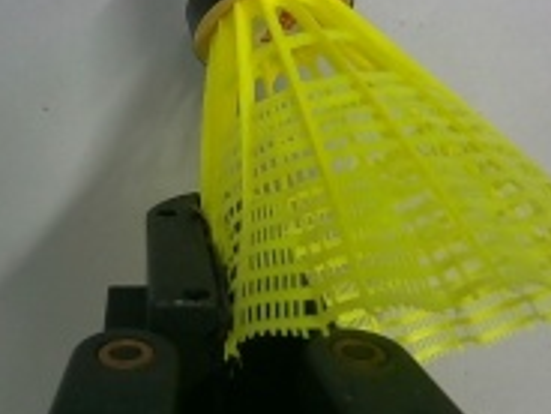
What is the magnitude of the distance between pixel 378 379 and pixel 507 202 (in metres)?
0.029

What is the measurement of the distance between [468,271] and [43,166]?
0.079 m

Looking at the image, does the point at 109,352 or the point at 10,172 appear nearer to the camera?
the point at 109,352

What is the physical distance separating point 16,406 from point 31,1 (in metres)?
0.080

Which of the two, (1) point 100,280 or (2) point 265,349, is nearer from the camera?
(2) point 265,349

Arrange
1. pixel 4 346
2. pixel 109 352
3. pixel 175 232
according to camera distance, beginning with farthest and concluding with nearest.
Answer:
pixel 4 346 → pixel 175 232 → pixel 109 352

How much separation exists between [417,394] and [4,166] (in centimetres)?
8.7

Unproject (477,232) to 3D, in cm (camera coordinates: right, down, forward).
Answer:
(2.4, 0.3, 8.5)

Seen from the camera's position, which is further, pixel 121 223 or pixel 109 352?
pixel 121 223

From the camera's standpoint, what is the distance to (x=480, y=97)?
0.470 feet

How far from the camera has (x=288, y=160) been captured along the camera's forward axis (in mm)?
85

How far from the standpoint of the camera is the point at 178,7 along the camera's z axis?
0.426ft

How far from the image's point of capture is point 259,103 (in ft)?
0.284

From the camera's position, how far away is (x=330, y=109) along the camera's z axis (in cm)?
8.6

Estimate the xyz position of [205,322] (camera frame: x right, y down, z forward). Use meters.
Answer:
(-0.009, 0.014, 0.080)

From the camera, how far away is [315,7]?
87 mm

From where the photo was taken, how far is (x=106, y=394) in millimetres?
65

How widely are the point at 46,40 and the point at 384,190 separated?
7.6 centimetres

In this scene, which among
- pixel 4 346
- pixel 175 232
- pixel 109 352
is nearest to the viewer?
pixel 109 352

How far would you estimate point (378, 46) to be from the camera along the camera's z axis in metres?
0.089

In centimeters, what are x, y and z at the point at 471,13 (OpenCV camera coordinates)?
(3.9, -3.9, 14.4)

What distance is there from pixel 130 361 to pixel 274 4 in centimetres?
4.8

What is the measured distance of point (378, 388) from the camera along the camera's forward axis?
72 millimetres
